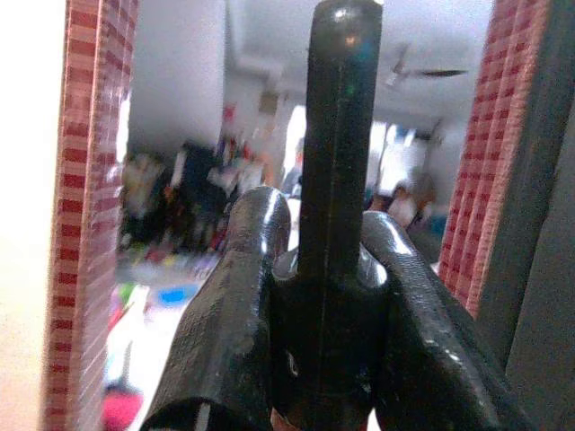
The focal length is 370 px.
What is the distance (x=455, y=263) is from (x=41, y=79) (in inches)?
37.96

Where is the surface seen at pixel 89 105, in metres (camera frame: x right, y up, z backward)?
(-0.366, 0.197, -0.664)

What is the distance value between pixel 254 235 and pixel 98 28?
728mm

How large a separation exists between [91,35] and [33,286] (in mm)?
495

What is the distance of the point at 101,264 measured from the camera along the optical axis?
30.38 inches

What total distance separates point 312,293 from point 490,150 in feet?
2.979

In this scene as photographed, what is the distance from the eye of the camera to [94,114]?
0.671m

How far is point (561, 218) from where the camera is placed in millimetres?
780

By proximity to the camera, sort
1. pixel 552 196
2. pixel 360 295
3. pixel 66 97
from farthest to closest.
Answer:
pixel 552 196 → pixel 66 97 → pixel 360 295

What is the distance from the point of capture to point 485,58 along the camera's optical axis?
0.875 metres

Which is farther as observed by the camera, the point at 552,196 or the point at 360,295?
the point at 552,196

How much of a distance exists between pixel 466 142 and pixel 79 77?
0.868 m

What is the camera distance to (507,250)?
80.2 cm

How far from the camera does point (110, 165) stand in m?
0.756

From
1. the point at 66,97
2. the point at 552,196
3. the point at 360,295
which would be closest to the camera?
the point at 360,295

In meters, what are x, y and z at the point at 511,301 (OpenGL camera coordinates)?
(0.495, -0.196, -0.815)

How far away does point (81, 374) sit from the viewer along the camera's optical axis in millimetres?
752

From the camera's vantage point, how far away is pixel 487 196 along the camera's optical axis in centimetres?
83.6

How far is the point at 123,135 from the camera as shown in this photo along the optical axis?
80.6 centimetres

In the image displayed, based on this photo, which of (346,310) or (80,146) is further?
(80,146)

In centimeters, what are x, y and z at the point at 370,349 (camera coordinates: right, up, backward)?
(1.4, -2.4, -6.5)

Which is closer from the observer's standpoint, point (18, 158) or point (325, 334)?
point (325, 334)

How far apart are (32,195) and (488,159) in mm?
965
